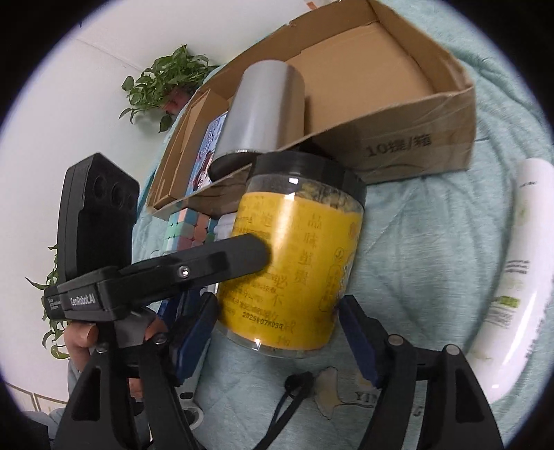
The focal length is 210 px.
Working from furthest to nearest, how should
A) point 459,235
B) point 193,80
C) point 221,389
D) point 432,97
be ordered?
1. point 193,80
2. point 221,389
3. point 459,235
4. point 432,97

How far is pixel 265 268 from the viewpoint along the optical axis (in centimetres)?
10.7

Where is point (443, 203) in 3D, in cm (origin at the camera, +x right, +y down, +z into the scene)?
(11.6, -2.5, 11.5)

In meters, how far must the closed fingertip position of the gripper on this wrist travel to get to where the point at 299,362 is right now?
0.064

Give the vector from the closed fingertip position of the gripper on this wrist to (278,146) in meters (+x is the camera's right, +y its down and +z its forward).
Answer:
(-0.002, -0.107, 0.025)

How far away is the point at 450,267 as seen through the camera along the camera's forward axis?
10.2cm

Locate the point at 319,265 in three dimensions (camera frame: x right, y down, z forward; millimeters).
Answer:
(20, 14, 107)

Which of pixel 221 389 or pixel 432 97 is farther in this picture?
pixel 221 389

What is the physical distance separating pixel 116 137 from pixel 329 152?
3.329ft

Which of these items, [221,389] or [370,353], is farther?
[221,389]

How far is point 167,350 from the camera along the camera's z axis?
69 millimetres

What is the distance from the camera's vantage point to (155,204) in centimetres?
29.5

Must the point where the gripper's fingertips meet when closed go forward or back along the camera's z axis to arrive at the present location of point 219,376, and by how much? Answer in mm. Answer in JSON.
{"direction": "forward", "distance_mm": 61}

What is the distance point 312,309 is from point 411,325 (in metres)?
0.067

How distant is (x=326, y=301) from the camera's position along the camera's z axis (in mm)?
110

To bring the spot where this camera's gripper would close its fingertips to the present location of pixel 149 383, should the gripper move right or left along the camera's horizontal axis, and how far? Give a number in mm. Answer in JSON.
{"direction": "left", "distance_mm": 44}

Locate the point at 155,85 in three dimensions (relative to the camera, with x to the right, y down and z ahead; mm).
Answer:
(-509, -633, 597)

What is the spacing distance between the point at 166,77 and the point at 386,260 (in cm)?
99.1

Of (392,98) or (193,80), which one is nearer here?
(392,98)

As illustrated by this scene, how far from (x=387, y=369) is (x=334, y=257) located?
0.064 m

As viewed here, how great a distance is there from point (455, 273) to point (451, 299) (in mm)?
17

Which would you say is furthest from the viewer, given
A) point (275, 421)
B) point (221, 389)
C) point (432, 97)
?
point (221, 389)

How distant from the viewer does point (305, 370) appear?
13.9 centimetres

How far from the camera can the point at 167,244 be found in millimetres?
246

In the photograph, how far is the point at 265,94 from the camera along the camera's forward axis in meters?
0.162

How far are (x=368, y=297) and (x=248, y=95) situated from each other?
0.660ft

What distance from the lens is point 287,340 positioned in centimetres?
10.4
